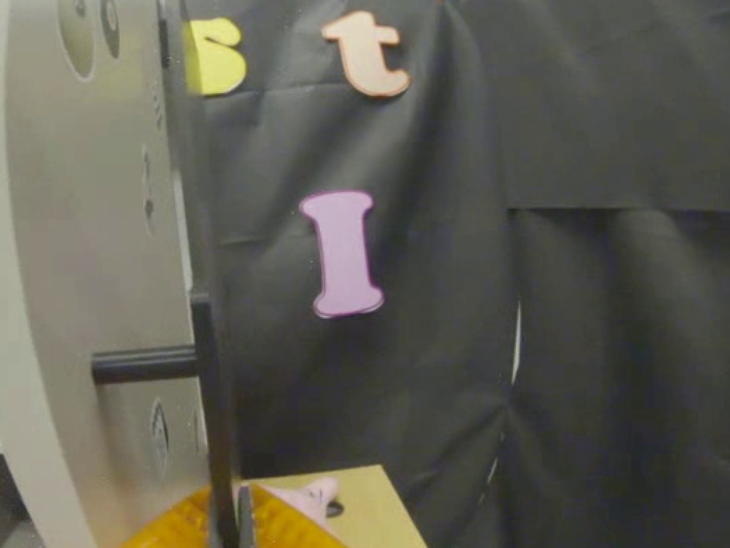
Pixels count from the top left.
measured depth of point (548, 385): 999 mm
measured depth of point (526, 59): 883 mm
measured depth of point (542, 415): 1011 mm
